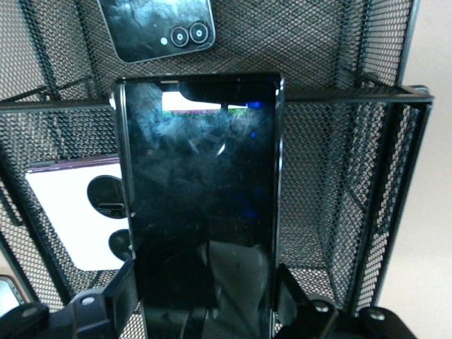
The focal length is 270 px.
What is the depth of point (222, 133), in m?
0.111
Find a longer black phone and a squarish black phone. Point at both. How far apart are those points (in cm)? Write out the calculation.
Longer black phone: pixel (200, 144), depth ≈ 11.4 cm
Squarish black phone: pixel (148, 30), depth ≈ 18.1 cm
Gap across the image ≈ 9.3 cm
Depth gap = 18.1 - 11.4 = 6.7 cm
Straight-line distance = √(gap across the image² + depth gap²) = √(9.3² + 6.7²) = 11.5 cm
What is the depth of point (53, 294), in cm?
22.6
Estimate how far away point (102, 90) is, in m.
0.280
